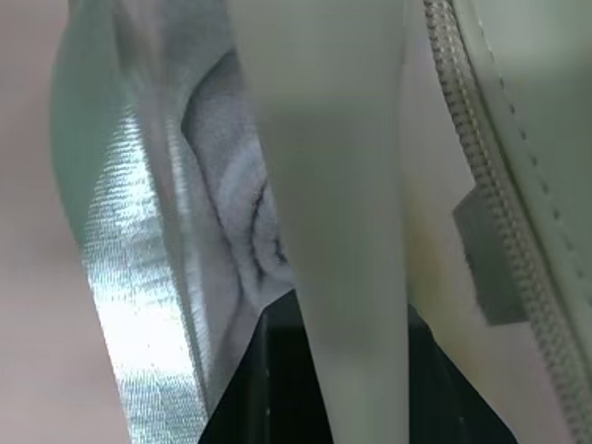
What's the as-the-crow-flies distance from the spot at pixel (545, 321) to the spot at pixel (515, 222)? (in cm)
1.3cm
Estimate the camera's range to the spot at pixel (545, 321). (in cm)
7.9cm
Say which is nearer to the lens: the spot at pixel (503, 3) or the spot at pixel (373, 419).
The spot at pixel (373, 419)
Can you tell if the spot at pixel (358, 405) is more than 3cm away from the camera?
Yes
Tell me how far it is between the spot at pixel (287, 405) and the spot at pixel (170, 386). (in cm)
3.8cm
